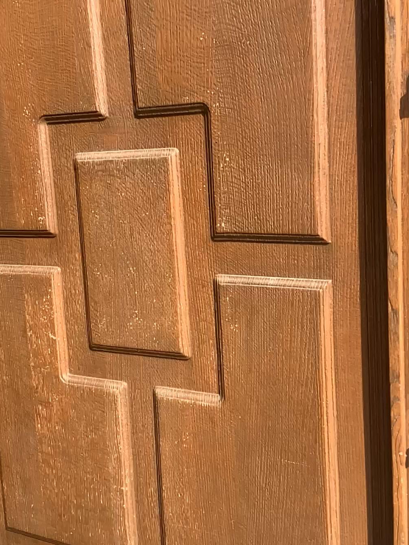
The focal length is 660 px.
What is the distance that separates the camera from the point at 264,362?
1092 mm

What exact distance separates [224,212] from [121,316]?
30 centimetres

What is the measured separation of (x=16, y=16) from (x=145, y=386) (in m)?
0.73

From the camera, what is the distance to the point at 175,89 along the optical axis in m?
1.08

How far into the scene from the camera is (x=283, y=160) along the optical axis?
1.01 m

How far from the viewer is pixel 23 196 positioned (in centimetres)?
129

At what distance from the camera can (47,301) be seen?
1.30 m

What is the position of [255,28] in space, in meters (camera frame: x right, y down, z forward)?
(0.08, -0.38, 0.99)

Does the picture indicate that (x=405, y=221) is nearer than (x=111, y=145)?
Yes

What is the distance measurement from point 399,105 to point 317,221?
8.4 inches

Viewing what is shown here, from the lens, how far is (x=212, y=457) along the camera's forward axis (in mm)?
1179

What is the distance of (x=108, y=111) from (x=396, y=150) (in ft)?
1.68

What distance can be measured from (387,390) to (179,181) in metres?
0.48

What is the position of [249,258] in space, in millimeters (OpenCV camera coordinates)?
(75, -24, 1080)

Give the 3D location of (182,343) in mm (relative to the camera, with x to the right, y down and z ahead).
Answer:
(-39, 126, 1175)

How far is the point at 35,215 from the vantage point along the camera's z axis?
4.20ft

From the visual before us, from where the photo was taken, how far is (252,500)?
1.15 meters

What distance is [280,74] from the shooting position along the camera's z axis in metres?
0.99

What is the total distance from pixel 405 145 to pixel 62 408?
84 centimetres

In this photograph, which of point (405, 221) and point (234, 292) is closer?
point (405, 221)
